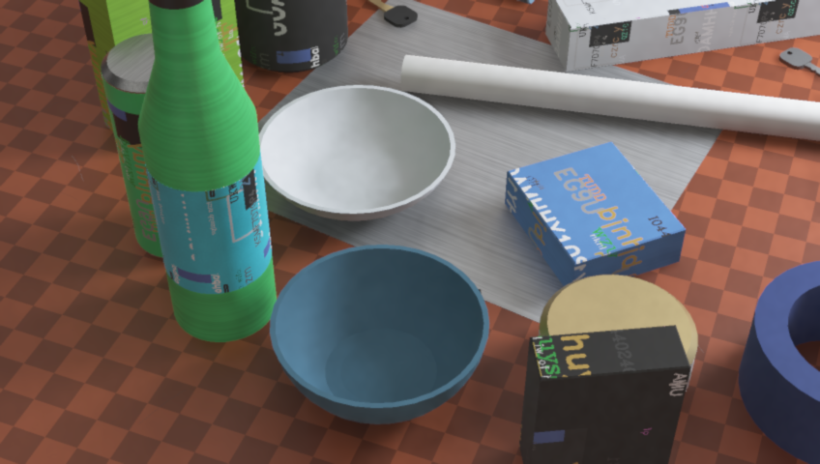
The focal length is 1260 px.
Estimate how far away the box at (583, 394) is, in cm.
59.9
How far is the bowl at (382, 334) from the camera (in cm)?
66.2
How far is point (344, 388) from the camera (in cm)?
68.5
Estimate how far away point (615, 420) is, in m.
0.610
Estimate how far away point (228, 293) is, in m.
0.689
